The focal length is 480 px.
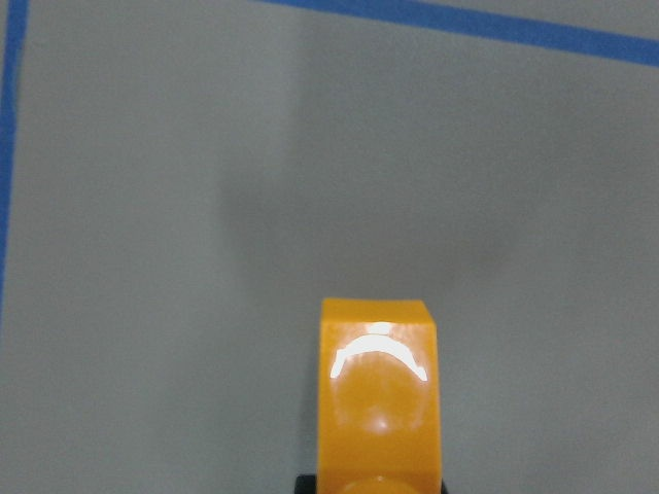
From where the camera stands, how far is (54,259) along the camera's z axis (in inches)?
7.85

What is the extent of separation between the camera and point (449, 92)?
18.9 cm

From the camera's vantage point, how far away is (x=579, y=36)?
18.6 cm

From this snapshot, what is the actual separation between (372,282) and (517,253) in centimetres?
6.0

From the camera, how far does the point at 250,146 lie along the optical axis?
0.192m

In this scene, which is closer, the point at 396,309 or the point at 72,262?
the point at 396,309

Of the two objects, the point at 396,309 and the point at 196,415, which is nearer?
the point at 396,309

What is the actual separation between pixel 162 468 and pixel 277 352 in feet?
0.233

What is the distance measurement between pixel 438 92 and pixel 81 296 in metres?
0.169

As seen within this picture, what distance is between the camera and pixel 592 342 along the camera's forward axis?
193mm

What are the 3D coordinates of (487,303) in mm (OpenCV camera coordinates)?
(64, 23, 193)

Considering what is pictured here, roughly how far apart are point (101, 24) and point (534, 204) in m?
0.188

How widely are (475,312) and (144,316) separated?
13.6 centimetres

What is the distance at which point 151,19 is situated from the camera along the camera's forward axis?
188mm

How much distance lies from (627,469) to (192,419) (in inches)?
7.14

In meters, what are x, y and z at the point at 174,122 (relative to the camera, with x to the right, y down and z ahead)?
(-0.063, -0.049, 0.192)

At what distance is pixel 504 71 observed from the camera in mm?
188

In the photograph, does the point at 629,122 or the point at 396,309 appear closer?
the point at 396,309

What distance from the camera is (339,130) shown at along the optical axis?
0.191m

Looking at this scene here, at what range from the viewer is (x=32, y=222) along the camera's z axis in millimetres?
199

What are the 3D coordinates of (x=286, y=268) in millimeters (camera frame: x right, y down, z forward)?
(-18, 9, 195)
